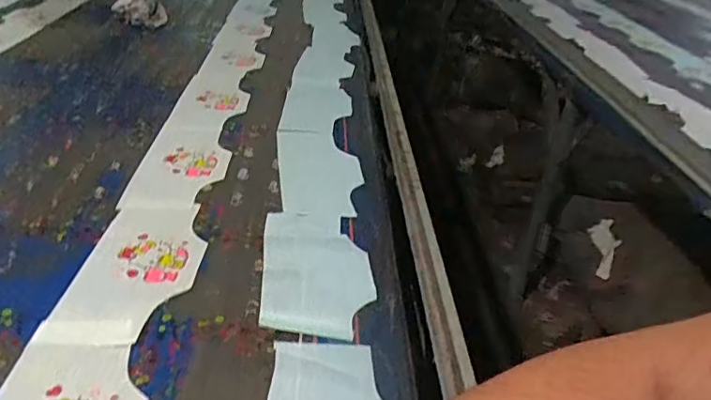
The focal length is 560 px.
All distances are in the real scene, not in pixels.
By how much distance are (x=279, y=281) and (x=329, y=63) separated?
32.83 inches

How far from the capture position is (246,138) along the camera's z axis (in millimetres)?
1008

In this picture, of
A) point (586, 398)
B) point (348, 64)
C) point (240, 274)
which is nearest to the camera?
point (586, 398)

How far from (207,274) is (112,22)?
3.843 ft

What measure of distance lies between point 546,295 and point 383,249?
1484 mm

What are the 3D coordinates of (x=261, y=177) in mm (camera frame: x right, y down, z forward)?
(-149, -35, 888)

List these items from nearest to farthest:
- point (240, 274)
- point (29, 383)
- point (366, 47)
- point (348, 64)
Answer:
point (29, 383), point (240, 274), point (348, 64), point (366, 47)

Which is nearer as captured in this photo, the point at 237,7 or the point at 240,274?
the point at 240,274

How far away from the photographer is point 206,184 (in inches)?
33.82

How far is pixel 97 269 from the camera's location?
67.9cm

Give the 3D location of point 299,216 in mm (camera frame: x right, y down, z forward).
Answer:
(-79, 23, 796)

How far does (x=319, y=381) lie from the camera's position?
0.562 meters

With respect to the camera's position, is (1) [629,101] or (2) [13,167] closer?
(2) [13,167]

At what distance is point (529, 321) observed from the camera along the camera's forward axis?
6.748 ft

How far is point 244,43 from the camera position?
4.809ft

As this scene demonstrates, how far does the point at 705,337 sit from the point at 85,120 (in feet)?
3.286

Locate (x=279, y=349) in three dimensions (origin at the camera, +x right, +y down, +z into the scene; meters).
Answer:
(-0.079, 0.157, 0.590)

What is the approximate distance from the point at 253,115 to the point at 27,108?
41.3 centimetres

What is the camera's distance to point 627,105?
1272 millimetres

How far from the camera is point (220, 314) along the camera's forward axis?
2.075 ft

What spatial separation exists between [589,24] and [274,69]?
1.024 metres

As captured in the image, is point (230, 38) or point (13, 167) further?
point (230, 38)

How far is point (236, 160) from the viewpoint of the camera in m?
0.938
